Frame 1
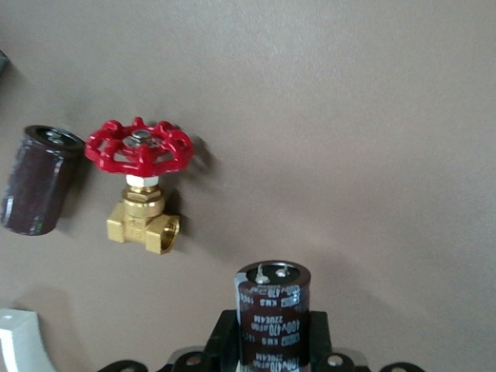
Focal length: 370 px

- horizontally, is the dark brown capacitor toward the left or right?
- Left.
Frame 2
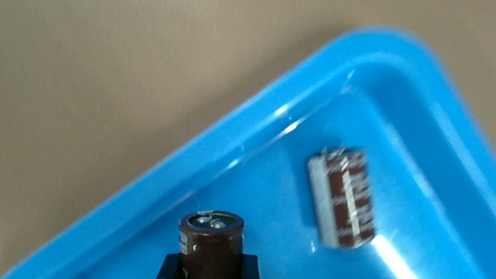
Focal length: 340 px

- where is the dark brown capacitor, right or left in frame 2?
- Right.
